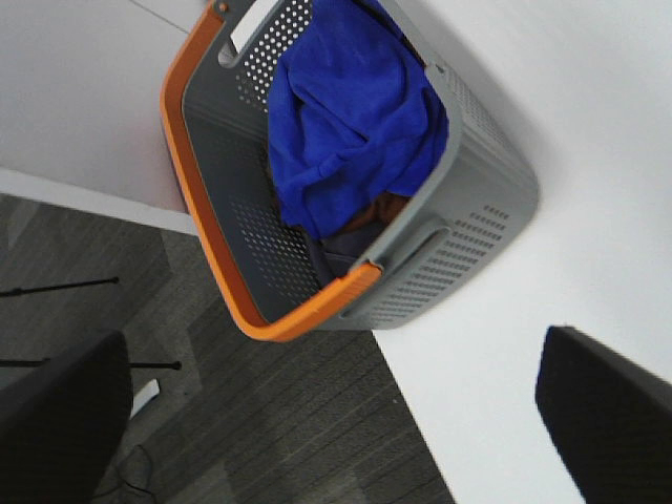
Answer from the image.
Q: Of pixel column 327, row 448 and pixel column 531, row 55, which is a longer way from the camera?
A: pixel column 327, row 448
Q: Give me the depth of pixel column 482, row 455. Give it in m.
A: 0.486 meters
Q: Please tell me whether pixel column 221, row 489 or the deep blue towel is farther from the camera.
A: pixel column 221, row 489
